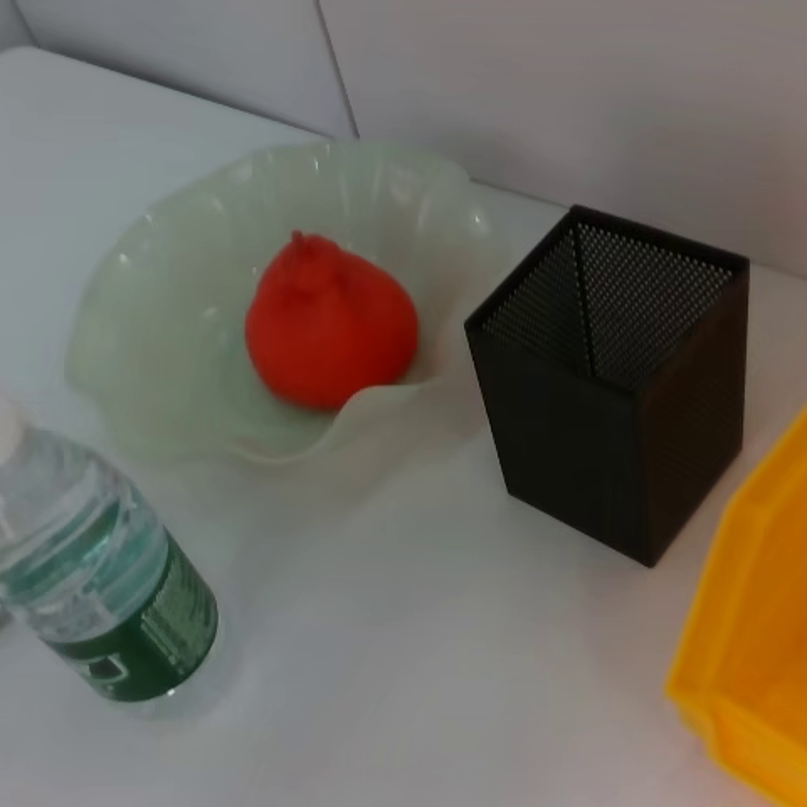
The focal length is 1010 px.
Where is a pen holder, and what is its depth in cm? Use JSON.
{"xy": [617, 395], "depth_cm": 33.0}
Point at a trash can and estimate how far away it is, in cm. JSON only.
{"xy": [787, 656], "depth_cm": 36.1}
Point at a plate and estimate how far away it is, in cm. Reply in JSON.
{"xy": [131, 286], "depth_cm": 53.7}
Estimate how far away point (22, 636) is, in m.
0.465
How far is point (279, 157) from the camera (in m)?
0.558
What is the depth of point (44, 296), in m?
0.628
